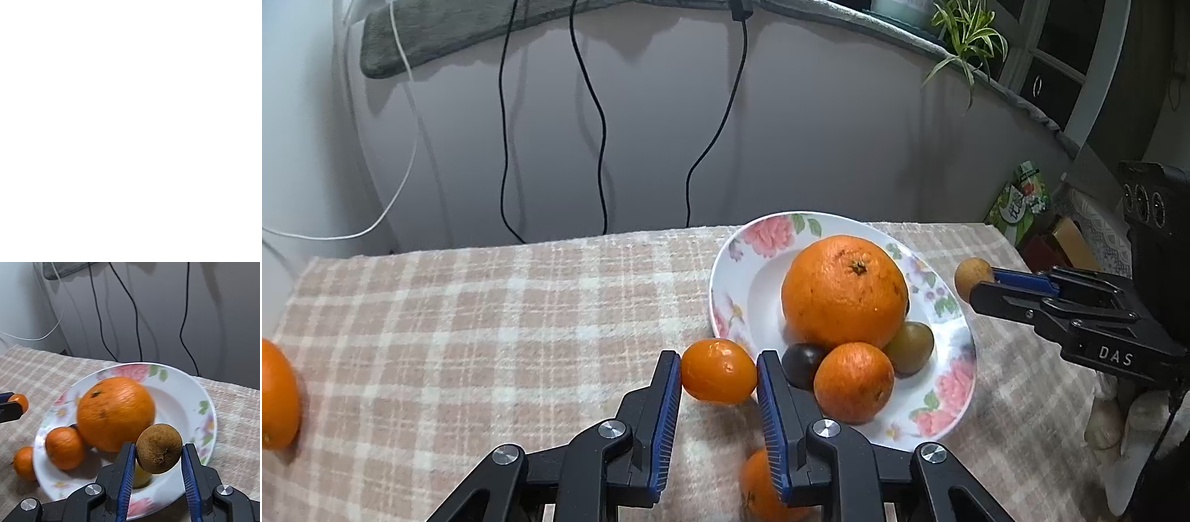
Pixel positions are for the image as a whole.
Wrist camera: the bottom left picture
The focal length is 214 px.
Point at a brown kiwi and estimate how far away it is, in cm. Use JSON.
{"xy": [158, 450], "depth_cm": 10.9}
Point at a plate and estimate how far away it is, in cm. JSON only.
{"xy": [188, 391], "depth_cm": 21.3}
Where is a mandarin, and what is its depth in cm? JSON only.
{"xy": [24, 463], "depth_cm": 17.4}
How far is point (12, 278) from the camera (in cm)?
41.0
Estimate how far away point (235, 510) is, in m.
0.06
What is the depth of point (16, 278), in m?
0.42
